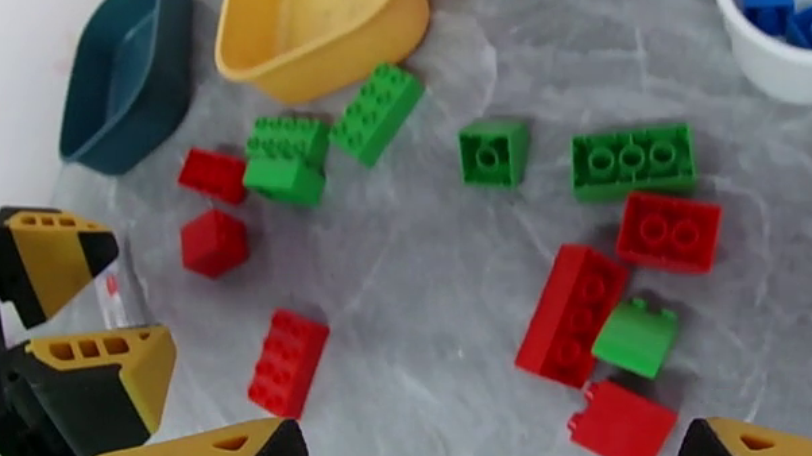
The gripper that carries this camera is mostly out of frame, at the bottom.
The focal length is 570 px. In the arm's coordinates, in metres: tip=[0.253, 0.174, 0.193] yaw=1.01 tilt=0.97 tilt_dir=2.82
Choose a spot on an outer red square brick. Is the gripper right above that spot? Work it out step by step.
Outer red square brick: at (622, 422)
Where the gripper would land: (616, 430)
Error right in the image: about 0.003 m
Error up in the image: about 0.003 m
Image right, in the arm's axes = (cos(yaw), sin(yaw)) = (cos(1.01), sin(1.01)) = (0.532, 0.847)
Image up, in the arm's axes = (-sin(yaw), cos(yaw)) = (-0.847, 0.532)
Move = error right * image right + error up * image up = 0.003 * (0.532, 0.847) + 0.003 * (-0.847, 0.532) = (-0.001, 0.004) m
Target = tip + move = (0.253, 0.174) + (-0.001, 0.004) = (0.252, 0.178) m
Length of the move = sqrt((-0.001)^2 + 0.004^2) = 0.004 m
Lined up (within 0.02 m)? 0.004 < 0.02, so yes
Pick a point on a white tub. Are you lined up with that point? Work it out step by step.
White tub: at (811, 73)
Where the gripper would land: (616, 430)
Error right in the image: about 0.114 m
Error up in the image: about 0.147 m
Image right, in the arm's axes = (cos(yaw), sin(yaw)) = (cos(1.01), sin(1.01)) = (0.532, 0.847)
Image up, in the arm's axes = (-sin(yaw), cos(yaw)) = (-0.847, 0.532)
Move = error right * image right + error up * image up = 0.114 * (0.532, 0.847) + 0.147 * (-0.847, 0.532) = (-0.064, 0.175) m
Target = tip + move = (0.253, 0.174) + (-0.064, 0.175) = (0.189, 0.349) m
Length of the move = sqrt((-0.064)^2 + 0.175^2) = 0.186 m
Lined up (within 0.02 m)? 0.186 >= 0.02, so no
